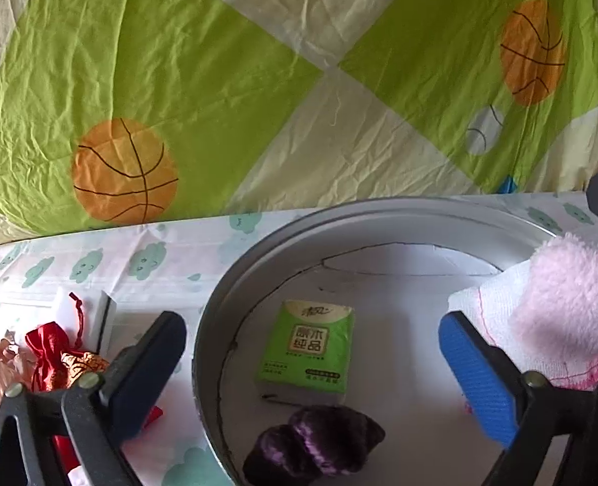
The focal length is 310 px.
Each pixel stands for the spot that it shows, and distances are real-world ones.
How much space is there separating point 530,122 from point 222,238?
0.444 meters

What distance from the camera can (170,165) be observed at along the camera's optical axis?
12.55 inches

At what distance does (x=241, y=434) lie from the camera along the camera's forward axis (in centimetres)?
14.8

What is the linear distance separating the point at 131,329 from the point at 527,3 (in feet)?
1.913

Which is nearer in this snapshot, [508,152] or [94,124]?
[94,124]

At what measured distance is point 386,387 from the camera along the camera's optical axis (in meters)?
0.172

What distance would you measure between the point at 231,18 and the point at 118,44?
4.67 inches

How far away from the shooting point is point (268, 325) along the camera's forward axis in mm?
210

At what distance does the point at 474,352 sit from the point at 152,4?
0.351 metres

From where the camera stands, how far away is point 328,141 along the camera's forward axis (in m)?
0.338

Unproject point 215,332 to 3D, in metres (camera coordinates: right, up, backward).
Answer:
(-0.047, -0.051, -0.167)

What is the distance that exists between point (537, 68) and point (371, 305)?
387 mm

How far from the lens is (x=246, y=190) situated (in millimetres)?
365

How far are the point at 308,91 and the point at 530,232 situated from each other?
9.86 inches

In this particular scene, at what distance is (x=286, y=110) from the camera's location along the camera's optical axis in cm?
30.3

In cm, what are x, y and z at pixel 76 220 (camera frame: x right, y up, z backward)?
(-30.8, 2.6, -34.5)

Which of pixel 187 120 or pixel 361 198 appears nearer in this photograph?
pixel 187 120

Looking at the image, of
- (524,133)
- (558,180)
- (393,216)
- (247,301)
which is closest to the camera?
(247,301)

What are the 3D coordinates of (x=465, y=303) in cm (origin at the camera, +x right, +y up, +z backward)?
(11.6, -4.4, -19.1)

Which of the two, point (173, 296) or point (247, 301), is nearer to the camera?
point (247, 301)

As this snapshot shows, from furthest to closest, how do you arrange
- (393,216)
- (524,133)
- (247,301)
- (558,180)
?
(558,180) → (524,133) → (393,216) → (247,301)

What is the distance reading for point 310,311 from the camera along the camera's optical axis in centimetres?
19.5

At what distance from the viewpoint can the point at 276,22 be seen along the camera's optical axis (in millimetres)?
238
